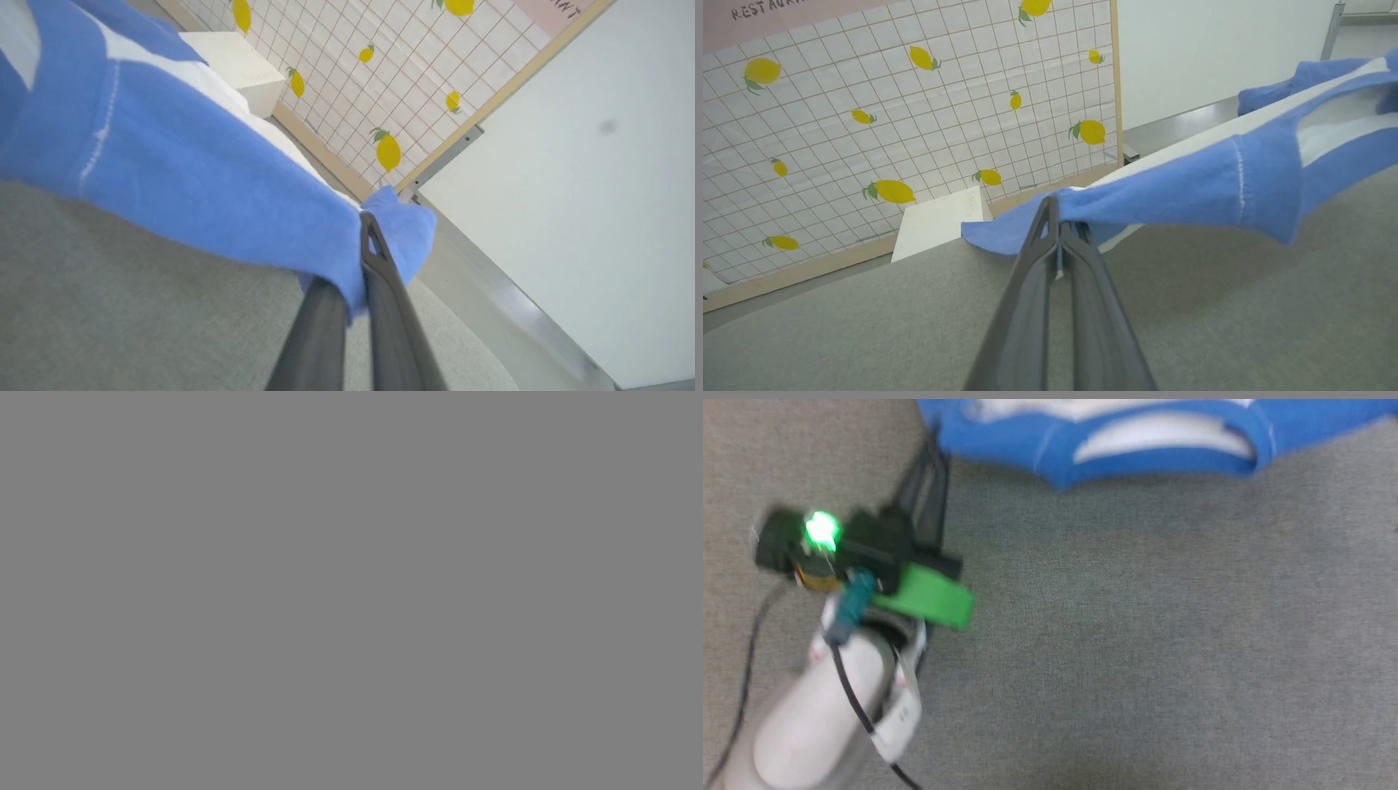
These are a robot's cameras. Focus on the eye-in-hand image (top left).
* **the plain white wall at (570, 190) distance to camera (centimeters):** 71.1
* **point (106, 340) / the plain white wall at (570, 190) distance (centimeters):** 94.1
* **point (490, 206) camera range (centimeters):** 83.6
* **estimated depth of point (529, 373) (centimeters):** 83.3
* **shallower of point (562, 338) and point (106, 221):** point (106, 221)
